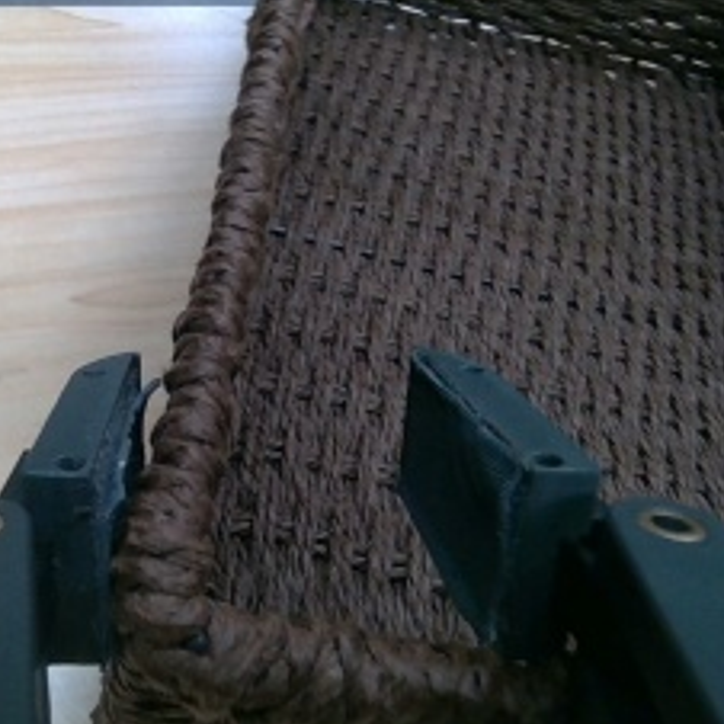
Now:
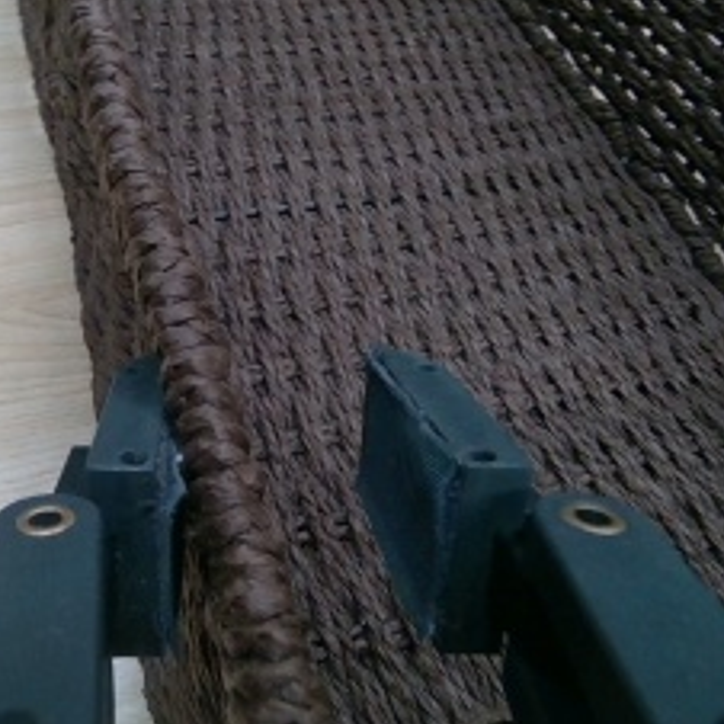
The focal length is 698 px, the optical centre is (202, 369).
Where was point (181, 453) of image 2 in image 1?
on the gripper
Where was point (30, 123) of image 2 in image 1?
hidden
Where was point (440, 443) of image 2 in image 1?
on the gripper
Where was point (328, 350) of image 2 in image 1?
hidden
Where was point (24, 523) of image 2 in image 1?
on the gripper
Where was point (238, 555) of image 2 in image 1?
on the gripper
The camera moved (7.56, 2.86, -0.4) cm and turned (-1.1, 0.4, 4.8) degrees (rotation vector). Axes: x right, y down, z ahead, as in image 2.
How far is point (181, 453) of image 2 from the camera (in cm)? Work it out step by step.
Match in image 1: it moves with the camera, so can't triangulate
Depth by eye ≈ 8.5 cm
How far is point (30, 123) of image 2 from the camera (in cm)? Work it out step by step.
Match in image 1: hidden, so can't triangulate
Depth by eye ≈ 28.4 cm
